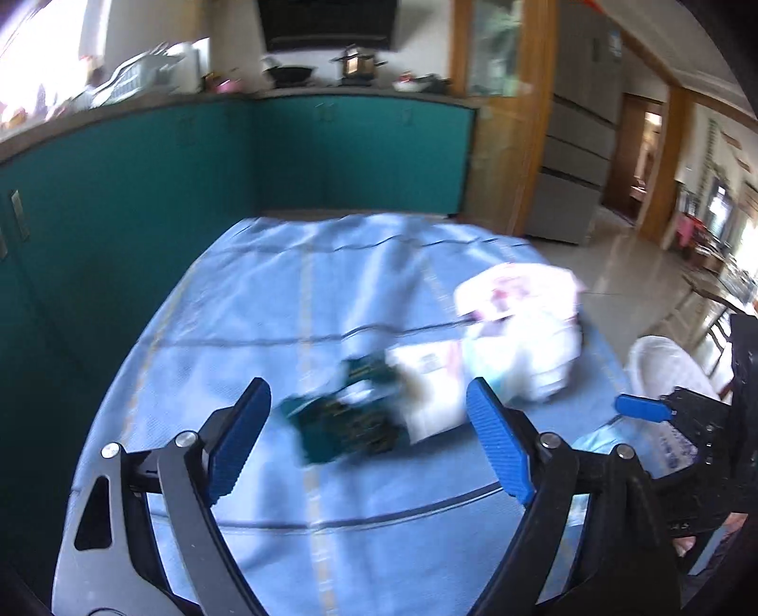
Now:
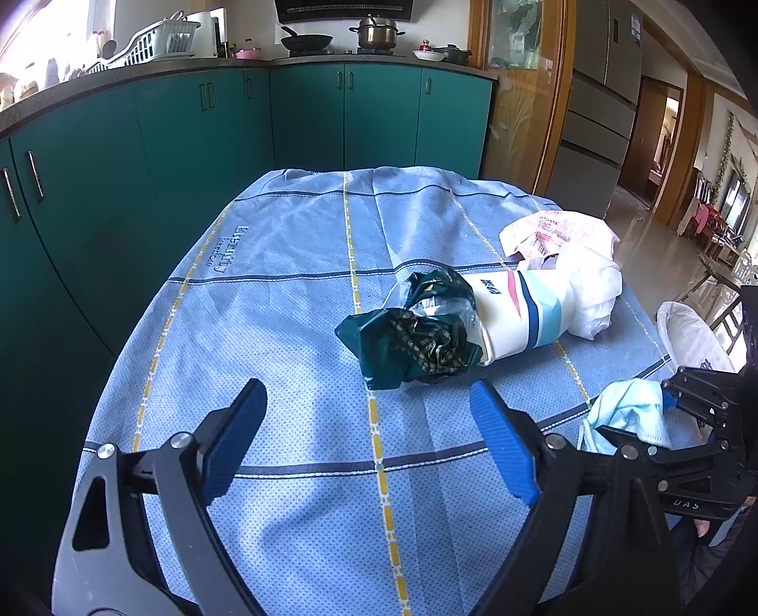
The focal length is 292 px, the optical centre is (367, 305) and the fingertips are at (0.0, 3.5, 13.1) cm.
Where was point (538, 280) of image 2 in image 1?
[481, 353]
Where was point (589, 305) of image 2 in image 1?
[539, 372]
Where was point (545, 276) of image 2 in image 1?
[493, 344]
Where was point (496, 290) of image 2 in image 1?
[436, 366]
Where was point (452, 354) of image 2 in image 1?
[380, 436]
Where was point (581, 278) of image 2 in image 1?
[532, 344]
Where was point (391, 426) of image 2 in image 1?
[328, 494]
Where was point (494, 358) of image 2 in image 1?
[422, 437]
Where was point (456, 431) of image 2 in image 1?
[388, 499]
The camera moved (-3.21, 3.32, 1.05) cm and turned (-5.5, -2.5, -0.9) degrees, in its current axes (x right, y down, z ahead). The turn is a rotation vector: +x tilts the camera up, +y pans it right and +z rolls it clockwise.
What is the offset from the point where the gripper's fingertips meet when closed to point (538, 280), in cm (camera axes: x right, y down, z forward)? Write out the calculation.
Match in image 1: (481, 353)
Lens distortion: too large to triangulate
Depth ~ 18.0 cm
Right of the camera ~ 12.1 cm
Down from the camera ~ -1.7 cm
From the fingertips = (right, down, depth) - fingertips = (12.1, -1.7, 18.0) - (0.0, 3.5, 13.1) = (12.1, -5.2, 4.9) cm
Is that point where the fingertips would close? no
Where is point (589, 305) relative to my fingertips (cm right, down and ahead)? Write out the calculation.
Match in image 1: (539, 372)
Lens distortion: too large to triangulate
Depth ~ 17.1 cm
Right of the camera ~ 16.6 cm
Down from the camera ~ 0.1 cm
From the fingertips = (right, down, depth) - fingertips = (16.6, 0.1, 17.1) - (0.0, 3.5, 13.1) = (16.6, -3.4, 4.0) cm
Is that point where the fingertips would close? no
